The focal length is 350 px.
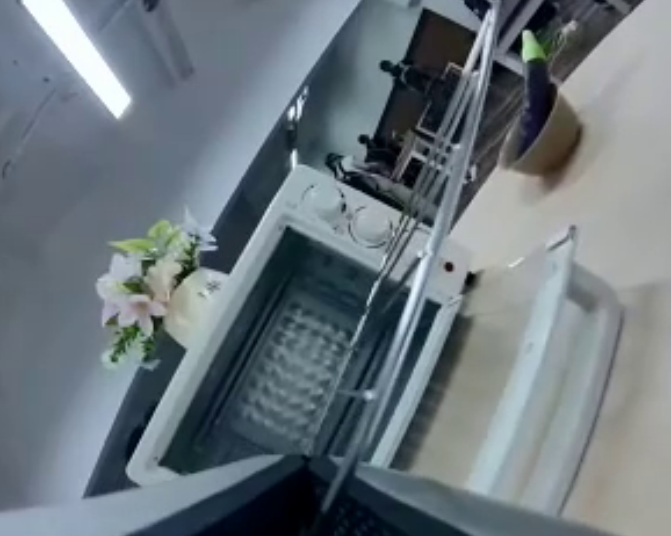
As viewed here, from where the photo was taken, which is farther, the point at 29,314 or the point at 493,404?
the point at 29,314

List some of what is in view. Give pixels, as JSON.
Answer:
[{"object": "rack wire", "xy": [398, 309]}]

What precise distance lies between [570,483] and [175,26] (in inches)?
162.76

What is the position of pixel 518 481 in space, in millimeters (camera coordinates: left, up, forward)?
(-105, -119, 168)

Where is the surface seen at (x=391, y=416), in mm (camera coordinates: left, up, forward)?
(-67, -174, 390)

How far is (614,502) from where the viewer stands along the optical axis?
0.127 metres

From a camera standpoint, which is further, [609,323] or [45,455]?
[45,455]

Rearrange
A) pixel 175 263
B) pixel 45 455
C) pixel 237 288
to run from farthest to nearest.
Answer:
pixel 45 455, pixel 175 263, pixel 237 288

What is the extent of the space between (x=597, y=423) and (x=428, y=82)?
5.492 m

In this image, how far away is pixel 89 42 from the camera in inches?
66.01

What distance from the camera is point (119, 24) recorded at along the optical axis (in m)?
2.445

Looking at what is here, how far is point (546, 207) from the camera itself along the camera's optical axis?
34.5 centimetres

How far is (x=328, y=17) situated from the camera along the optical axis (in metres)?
3.962

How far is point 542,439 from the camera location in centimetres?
17.5

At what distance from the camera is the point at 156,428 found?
0.331 m

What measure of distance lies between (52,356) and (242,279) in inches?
145.33

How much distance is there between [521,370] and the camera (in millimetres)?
187

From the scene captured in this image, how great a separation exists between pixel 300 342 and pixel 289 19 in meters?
4.621
